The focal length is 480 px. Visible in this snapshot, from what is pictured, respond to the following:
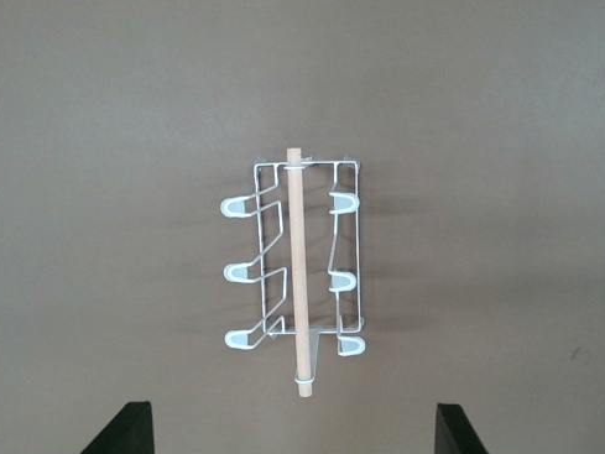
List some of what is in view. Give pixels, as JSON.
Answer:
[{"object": "small white wire cup holder", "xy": [343, 282]}]

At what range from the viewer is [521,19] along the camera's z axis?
0.583 meters

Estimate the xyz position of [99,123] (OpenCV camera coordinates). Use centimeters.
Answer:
(-26.3, -13.5, 64.1)

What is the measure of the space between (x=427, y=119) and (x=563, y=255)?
0.255 m

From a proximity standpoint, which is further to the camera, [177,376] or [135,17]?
[177,376]

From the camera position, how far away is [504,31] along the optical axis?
1.922 ft

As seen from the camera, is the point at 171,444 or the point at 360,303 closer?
the point at 360,303

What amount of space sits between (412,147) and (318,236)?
16.7 cm

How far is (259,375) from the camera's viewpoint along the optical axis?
67.1cm

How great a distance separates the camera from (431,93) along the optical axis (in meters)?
0.602

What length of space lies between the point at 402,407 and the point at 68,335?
48.5cm

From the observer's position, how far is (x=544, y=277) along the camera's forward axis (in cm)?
62.0

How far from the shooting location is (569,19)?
1.896ft

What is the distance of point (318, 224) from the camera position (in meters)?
0.635

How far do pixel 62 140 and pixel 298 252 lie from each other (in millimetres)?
387

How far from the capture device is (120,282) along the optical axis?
0.668 metres

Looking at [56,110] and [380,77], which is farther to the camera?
[56,110]

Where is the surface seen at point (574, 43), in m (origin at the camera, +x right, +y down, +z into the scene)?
(0.334, -0.225, 0.581)
